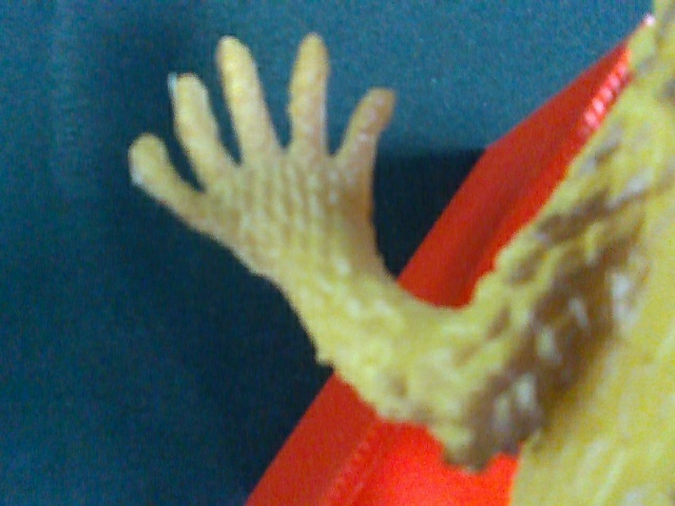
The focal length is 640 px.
Euclidean distance point column 462, row 157 to point column 69, row 453 (centimetres):
11.6
point column 483, row 95 depth value (centimetres):
15.0
camera range to point column 465, row 175 (centimetres):
15.1
range point column 191, row 332 to point column 465, row 175 (centimetres):
7.5
depth at point column 154, row 32 (centimetres):
15.1
spatial distance point column 273, row 97 to point column 154, row 32 (centimetres):
3.2
